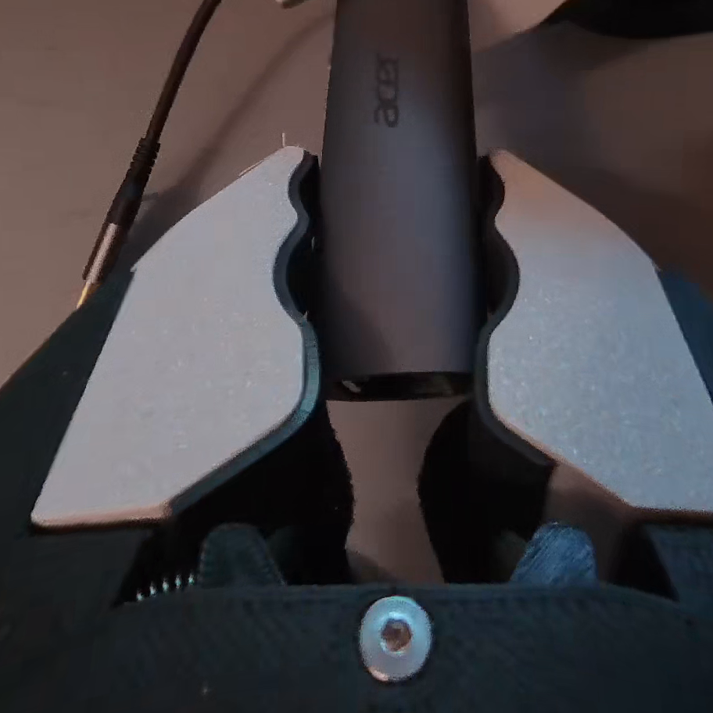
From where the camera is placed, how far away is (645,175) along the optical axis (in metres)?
0.206

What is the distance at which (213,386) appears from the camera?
80mm

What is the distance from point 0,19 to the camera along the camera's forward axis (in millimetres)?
238

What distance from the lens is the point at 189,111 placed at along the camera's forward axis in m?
0.224

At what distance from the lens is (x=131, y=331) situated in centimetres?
8.6

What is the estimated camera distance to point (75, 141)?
0.739 ft
